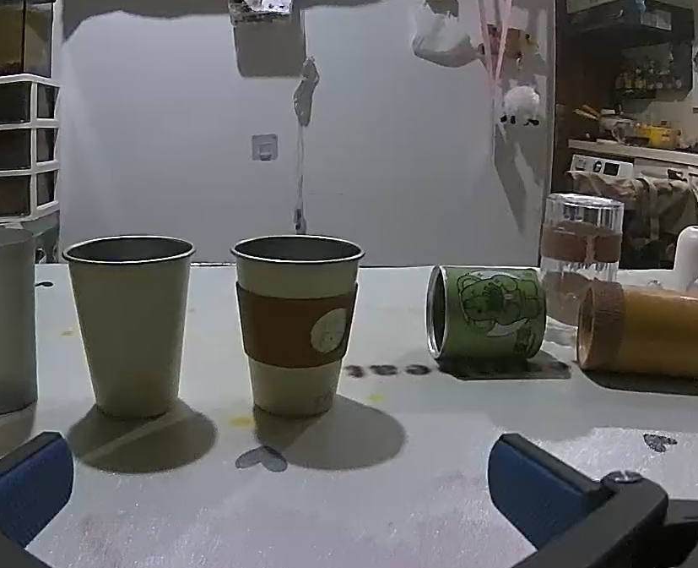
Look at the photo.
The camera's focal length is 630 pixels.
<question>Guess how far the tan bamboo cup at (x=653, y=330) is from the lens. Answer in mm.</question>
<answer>436 millimeters.</answer>
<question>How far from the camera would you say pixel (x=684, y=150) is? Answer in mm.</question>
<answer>2748 millimeters.</answer>
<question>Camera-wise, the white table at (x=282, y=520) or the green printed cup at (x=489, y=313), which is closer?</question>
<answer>The white table.</answer>
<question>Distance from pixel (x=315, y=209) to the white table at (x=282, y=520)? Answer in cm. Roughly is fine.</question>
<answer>111 centimeters.</answer>
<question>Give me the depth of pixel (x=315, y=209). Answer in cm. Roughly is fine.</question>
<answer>135 centimeters.</answer>
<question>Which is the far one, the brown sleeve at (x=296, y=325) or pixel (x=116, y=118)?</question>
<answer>Pixel (x=116, y=118).</answer>
